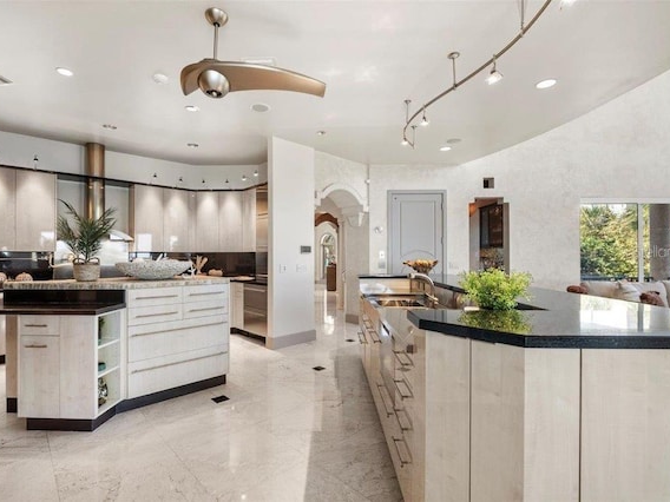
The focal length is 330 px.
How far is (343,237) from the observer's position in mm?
6861

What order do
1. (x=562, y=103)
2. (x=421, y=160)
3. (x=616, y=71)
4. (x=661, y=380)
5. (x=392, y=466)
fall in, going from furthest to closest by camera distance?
(x=421, y=160) → (x=562, y=103) → (x=616, y=71) → (x=392, y=466) → (x=661, y=380)

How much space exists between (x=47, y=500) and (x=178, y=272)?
5.67 feet

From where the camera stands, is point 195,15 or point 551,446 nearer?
point 551,446

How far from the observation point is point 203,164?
6098 millimetres

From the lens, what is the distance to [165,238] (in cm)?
538

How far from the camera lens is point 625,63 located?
283 cm

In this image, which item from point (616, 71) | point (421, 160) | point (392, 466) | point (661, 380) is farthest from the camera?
point (421, 160)

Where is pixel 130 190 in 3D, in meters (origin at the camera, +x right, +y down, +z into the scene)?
(-3.31, -0.98, 5.16)

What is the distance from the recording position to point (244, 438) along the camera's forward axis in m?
2.33

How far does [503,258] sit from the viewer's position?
6473mm

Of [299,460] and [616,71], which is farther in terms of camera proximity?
[616,71]

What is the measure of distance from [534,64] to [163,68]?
3.20m

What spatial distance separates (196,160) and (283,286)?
3061 mm

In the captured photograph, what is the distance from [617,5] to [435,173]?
163 inches

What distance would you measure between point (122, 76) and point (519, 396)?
148 inches

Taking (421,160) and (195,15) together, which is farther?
(421,160)

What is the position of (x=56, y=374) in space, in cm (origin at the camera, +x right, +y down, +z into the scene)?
(-205, 90, 233)

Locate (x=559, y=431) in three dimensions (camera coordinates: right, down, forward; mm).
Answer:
(802, 648, 1197)

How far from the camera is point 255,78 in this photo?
2066 mm

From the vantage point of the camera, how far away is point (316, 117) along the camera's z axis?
3861 mm

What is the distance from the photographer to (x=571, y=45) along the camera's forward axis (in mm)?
2580

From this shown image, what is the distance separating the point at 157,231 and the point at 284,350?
9.61ft
